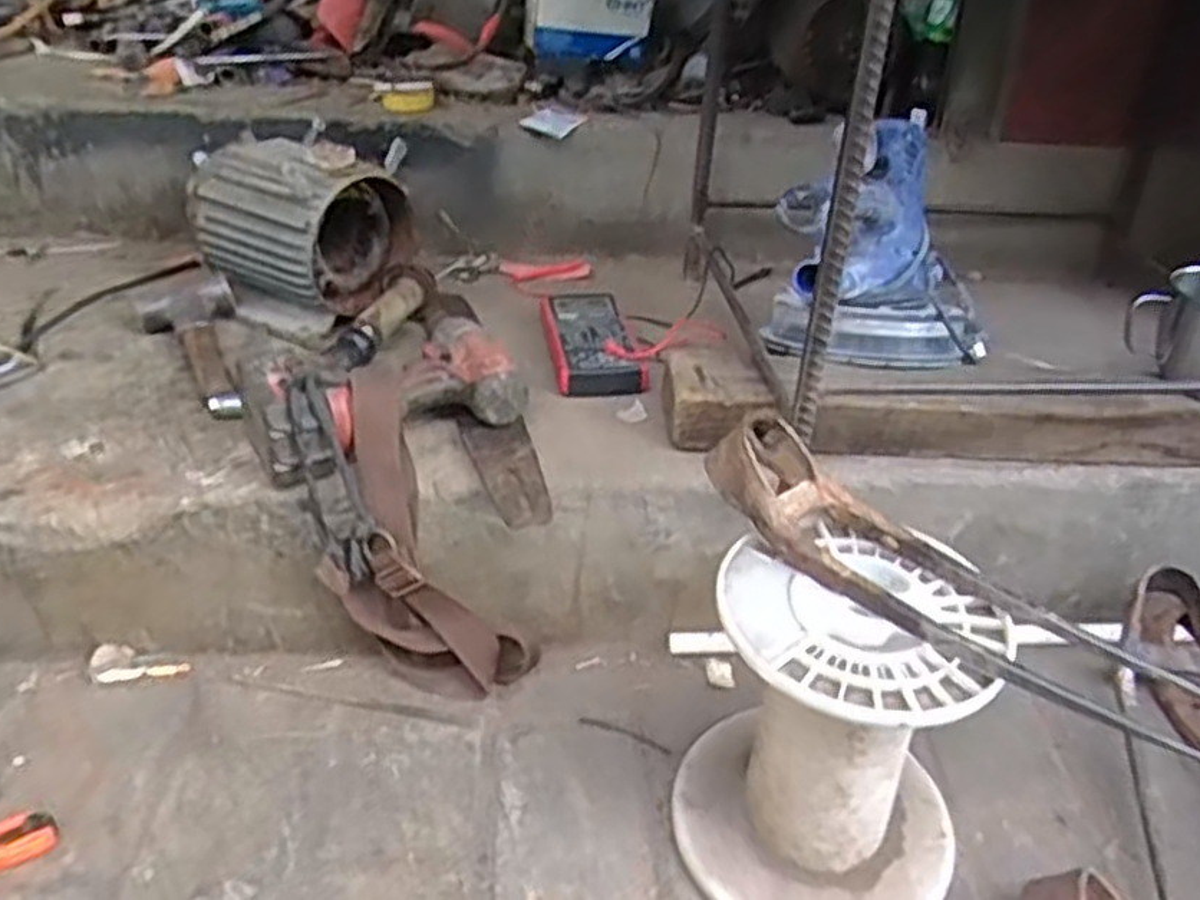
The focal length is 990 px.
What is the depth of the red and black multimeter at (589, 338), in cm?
104.7
